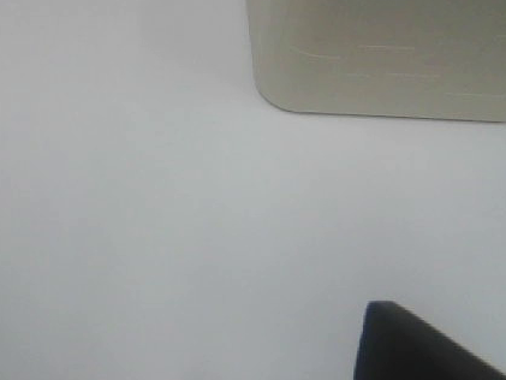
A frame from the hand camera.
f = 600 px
left or right of the jaws: the beige bin at [393, 23]
Reply in plain English. In this image, the beige bin at [393, 23] sits on the gripper's right.
Along the approach vector, what's the offset from the TCP to the beige bin at [393, 23], in m? Reply in plain English. Depth-wise, along the approach, the beige bin at [393, 23] lies in front of the fingers by 0.266m.
